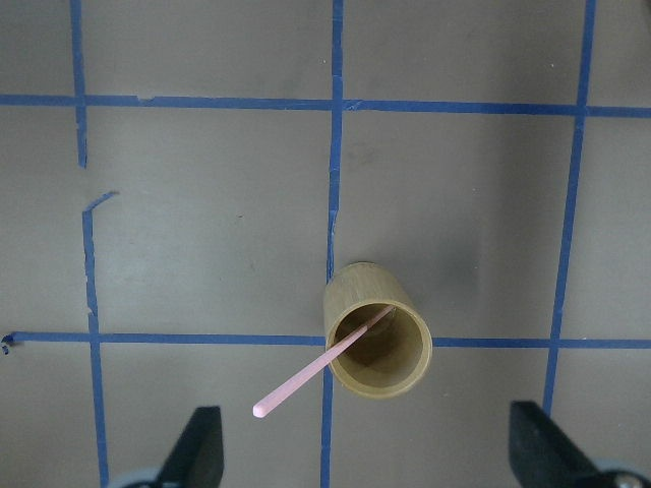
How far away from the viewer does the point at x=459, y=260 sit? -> 48.2 cm
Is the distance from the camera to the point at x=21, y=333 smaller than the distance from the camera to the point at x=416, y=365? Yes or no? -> no
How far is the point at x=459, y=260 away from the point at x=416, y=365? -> 15.0 cm
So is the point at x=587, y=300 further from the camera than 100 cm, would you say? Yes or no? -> no
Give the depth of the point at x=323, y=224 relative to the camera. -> 47.3 cm
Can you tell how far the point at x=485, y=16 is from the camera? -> 44.1 cm
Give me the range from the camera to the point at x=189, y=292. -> 48.4 cm
